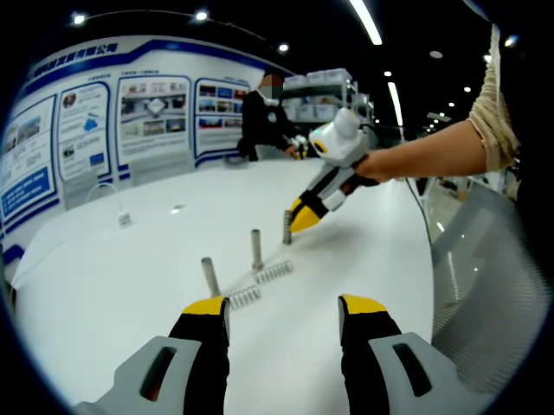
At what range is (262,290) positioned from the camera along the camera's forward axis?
20.9 cm

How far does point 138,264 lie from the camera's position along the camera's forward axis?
0.752ft

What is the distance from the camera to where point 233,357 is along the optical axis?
0.405 feet

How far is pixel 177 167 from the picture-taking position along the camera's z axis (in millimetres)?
979

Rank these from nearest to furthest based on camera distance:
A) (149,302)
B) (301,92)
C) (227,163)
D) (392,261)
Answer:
(149,302) → (392,261) → (227,163) → (301,92)

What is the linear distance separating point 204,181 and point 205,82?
79.33 inches

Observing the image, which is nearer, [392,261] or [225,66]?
[392,261]

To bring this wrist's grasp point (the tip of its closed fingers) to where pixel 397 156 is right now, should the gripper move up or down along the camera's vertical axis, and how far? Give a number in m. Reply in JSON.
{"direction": "up", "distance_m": 0.145}

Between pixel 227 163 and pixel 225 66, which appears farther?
pixel 225 66

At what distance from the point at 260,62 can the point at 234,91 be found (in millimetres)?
836

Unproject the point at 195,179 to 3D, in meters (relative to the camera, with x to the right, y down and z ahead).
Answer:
(-0.416, -0.161, 0.826)

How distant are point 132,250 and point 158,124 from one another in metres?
2.046

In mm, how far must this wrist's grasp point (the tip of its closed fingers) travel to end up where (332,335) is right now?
86

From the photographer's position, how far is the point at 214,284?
7.06 inches

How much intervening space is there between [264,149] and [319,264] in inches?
53.81

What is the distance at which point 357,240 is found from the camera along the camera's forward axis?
0.315m

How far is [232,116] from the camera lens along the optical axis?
93.27 inches

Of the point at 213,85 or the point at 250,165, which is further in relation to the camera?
the point at 213,85

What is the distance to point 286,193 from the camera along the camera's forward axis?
591 mm

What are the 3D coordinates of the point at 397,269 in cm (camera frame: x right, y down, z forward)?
(18.2, 8.8, 23.1)

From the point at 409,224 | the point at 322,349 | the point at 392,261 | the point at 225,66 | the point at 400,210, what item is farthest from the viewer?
the point at 225,66

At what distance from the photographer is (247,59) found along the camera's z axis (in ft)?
6.997

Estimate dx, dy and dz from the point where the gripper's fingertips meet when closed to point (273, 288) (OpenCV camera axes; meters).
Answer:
(-0.011, 0.036, 0.099)

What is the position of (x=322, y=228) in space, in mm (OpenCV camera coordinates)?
(86, 33, 363)

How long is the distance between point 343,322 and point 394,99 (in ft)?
15.894

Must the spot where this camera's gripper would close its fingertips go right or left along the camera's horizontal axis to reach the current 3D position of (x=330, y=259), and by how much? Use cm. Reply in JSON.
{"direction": "right", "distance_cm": 7.3}

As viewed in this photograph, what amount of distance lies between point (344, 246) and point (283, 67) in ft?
12.458
